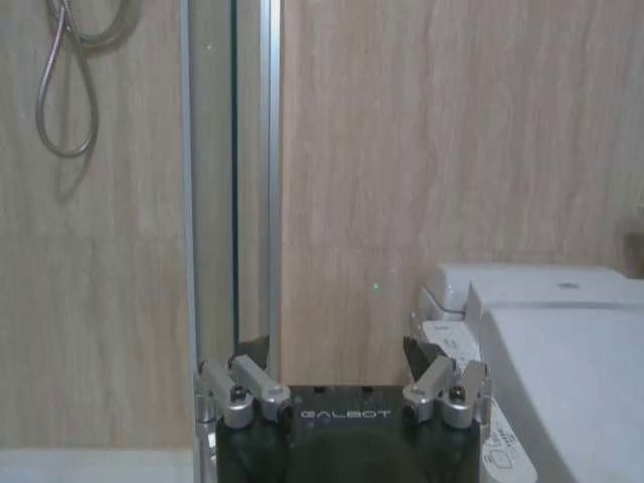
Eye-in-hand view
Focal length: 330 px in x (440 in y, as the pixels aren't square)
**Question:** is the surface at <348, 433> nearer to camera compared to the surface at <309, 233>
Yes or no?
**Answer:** Yes

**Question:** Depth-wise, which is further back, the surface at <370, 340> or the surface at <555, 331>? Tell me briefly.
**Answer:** the surface at <370, 340>

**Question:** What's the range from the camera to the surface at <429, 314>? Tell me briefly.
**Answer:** It's about 77.2 cm away.

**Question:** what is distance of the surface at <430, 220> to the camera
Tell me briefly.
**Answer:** Approximately 86.7 cm.

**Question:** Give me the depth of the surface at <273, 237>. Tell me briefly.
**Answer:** Roughly 82.4 cm.

